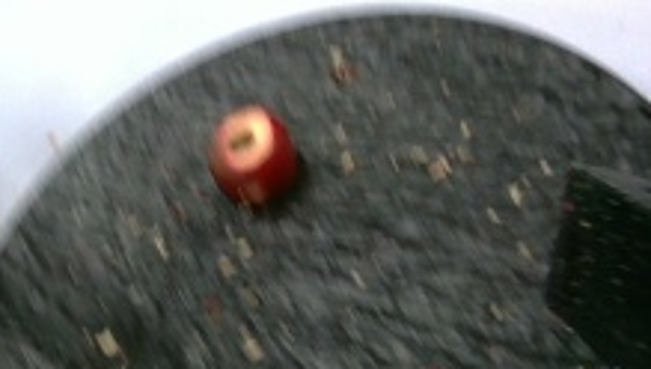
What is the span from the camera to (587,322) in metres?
0.10

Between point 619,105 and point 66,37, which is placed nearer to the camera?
point 619,105

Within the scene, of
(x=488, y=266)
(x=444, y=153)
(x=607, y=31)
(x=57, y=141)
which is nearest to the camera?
(x=488, y=266)

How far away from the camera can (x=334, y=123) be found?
22.2cm

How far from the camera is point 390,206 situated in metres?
0.20

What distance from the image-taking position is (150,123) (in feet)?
0.80

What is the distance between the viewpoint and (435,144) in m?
0.20

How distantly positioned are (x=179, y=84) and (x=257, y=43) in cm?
3.5

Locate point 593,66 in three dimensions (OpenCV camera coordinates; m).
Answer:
(0.072, -0.033, 0.190)

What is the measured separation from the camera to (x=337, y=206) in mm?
202

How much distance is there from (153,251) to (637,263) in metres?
0.16

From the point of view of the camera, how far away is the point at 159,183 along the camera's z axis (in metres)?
0.23

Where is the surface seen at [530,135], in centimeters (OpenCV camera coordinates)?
(5.5, -1.4, 19.0)

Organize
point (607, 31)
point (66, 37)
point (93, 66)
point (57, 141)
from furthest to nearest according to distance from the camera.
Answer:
1. point (66, 37)
2. point (93, 66)
3. point (57, 141)
4. point (607, 31)

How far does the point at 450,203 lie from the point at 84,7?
28.3 centimetres

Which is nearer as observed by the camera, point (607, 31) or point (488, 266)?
point (488, 266)

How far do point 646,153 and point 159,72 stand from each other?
207 mm

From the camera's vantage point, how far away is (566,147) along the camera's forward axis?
183 mm

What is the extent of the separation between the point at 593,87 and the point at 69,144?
0.21 metres

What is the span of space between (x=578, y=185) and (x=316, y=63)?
0.501 feet

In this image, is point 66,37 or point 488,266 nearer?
point 488,266

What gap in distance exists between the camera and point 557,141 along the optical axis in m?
0.18

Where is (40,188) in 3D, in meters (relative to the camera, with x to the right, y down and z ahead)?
(-0.108, 0.002, 0.231)
